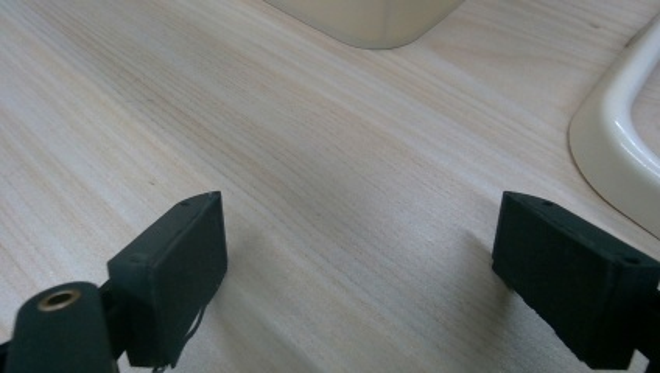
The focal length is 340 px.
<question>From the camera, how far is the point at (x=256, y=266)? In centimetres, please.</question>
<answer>It's roughly 10.1 cm from the lens.</answer>
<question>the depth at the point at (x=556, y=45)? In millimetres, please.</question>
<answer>Depth: 147 mm.</answer>
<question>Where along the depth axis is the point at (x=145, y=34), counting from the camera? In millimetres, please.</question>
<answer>Its depth is about 153 mm.</answer>
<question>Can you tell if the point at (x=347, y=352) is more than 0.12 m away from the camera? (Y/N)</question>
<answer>N.</answer>
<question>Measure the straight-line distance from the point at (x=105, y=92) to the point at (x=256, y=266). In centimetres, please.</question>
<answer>9.9 cm or so.</answer>
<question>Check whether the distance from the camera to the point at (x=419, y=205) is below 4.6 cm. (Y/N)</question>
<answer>N.</answer>
